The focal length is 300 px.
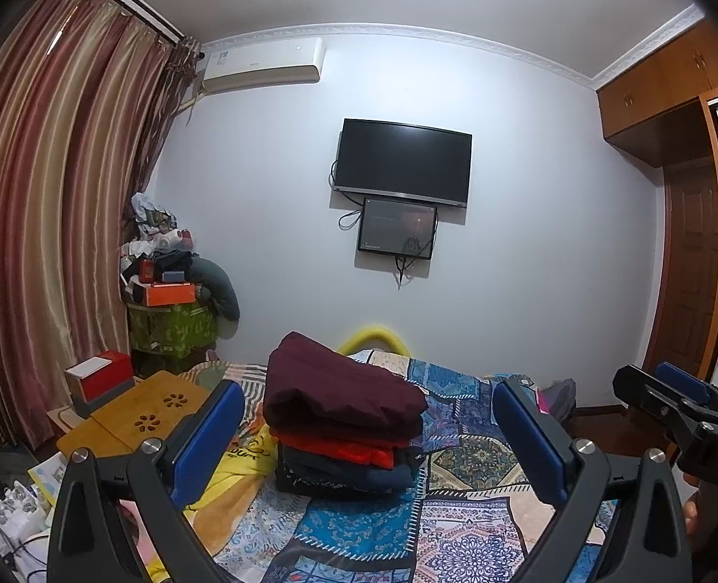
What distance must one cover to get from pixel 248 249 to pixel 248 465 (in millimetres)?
1432

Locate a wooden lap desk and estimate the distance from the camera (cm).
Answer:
(134, 422), 57.8 cm

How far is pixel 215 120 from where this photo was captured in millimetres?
1610

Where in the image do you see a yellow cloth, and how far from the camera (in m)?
(232, 475), 0.439 m

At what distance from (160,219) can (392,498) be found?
2005mm

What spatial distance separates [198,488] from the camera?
72 mm

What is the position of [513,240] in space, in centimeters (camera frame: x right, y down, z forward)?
(89.9, -30.4, 156.6)

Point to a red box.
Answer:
(100, 378)

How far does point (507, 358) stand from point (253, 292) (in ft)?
5.32

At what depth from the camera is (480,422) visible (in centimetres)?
77.3

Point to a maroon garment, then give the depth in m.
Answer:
[338, 392], 0.437 m

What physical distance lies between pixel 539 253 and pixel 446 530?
165.6cm

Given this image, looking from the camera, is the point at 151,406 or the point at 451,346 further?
the point at 451,346

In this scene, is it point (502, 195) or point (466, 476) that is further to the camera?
point (502, 195)

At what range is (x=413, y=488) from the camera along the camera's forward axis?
0.51 m

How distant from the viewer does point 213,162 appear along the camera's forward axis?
165.0cm

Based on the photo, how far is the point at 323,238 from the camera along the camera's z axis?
5.456ft

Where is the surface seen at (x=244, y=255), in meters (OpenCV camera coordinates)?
(-0.697, -0.223, 1.712)

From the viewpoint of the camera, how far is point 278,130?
5.221 ft

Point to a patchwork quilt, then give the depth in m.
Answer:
[416,533], 0.360 m

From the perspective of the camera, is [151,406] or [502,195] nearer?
[151,406]

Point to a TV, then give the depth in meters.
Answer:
(401, 160), 1.502 meters

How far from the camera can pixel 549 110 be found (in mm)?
1413
